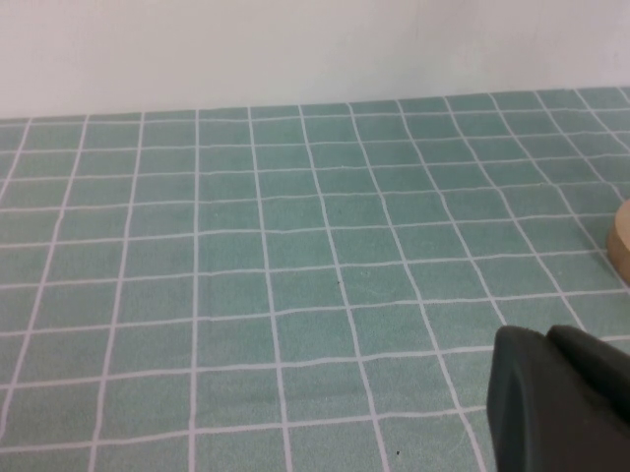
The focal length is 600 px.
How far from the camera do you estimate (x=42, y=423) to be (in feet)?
1.10

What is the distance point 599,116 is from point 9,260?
21.32 inches

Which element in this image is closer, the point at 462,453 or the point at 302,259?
the point at 462,453

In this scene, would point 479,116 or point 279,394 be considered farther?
point 479,116

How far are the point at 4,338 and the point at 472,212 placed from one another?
346 millimetres

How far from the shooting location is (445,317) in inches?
15.56

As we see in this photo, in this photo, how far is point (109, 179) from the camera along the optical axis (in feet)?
1.66

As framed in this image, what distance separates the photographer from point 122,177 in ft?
1.67

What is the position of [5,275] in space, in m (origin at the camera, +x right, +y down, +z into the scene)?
(-0.216, 0.024, 0.419)

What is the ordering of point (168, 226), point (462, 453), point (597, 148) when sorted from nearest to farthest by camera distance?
point (462, 453)
point (168, 226)
point (597, 148)

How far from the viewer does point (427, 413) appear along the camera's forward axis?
34.2 cm

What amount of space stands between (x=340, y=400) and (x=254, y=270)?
0.12 metres

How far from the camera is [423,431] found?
0.33 metres

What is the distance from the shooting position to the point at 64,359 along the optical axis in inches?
14.46

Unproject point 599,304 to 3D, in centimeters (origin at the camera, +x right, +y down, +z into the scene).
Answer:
(19.0, 4.2, 40.6)

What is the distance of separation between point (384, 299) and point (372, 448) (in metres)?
0.11

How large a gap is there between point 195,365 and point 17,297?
5.46 inches

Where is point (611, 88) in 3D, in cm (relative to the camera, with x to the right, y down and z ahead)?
(30.9, -16.1, 63.4)

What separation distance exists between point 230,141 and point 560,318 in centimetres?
32.1

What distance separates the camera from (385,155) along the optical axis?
53.9 cm

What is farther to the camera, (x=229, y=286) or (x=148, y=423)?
(x=229, y=286)

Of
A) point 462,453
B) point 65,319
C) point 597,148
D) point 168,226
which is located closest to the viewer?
point 462,453

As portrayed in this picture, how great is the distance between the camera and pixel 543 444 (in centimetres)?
7.3
